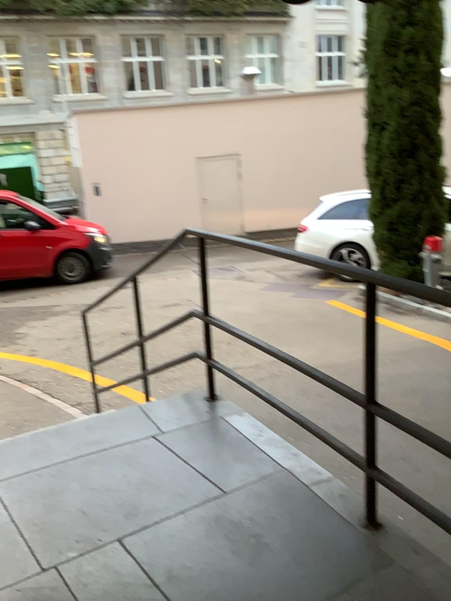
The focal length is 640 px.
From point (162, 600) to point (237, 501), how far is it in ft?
1.99

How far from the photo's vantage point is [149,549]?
7.27 ft

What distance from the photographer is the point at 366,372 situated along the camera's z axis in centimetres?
214

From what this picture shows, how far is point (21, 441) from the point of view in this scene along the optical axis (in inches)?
121

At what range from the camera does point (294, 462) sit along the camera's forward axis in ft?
8.99

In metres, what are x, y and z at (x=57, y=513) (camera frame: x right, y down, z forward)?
(-0.67, 0.84, 2.47)

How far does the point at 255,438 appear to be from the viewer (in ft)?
9.75

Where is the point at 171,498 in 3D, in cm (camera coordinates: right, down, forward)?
(-22, 80, 254)

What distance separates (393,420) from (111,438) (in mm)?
1500

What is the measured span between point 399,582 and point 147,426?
1.54 meters

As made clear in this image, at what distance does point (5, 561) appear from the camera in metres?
2.19

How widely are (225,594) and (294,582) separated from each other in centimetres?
22

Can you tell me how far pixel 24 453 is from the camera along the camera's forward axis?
117 inches

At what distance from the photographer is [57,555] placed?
2208 mm

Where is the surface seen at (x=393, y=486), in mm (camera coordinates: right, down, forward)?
(556, 617, 2111)

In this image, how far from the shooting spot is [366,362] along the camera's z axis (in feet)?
7.07
